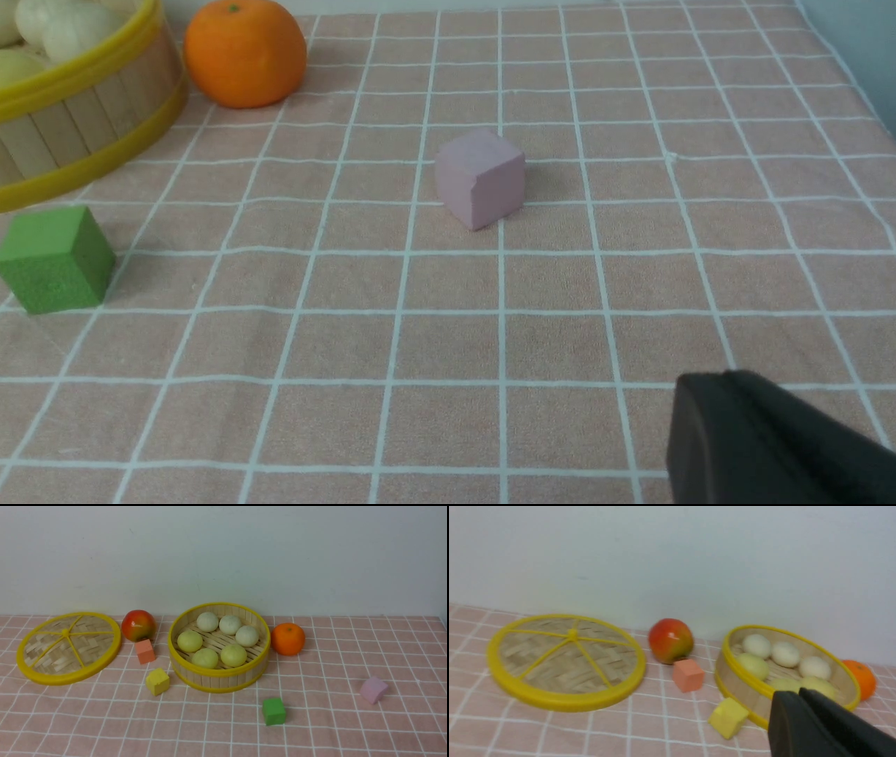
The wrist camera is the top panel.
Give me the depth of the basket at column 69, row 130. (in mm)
382 millimetres

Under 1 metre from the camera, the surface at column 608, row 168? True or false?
true

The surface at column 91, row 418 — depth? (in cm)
28.1 centimetres

